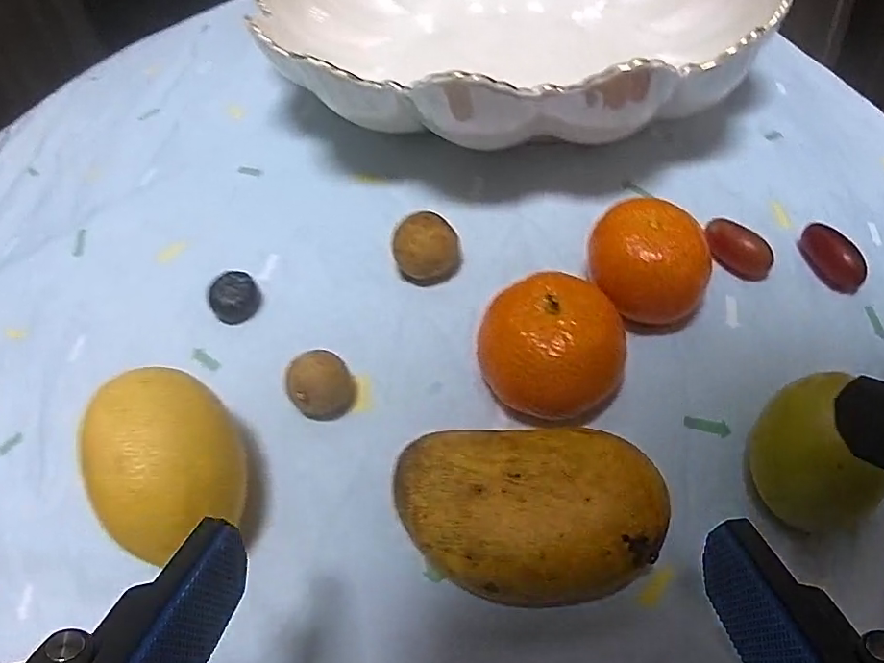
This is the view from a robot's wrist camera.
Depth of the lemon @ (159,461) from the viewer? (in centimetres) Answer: 14.1 centimetres
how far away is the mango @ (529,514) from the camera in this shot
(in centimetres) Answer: 14.2 centimetres
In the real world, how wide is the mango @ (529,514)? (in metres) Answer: 0.048 metres
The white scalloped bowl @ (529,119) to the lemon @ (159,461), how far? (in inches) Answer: 6.7 inches
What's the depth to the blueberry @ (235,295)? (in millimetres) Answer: 216 millimetres
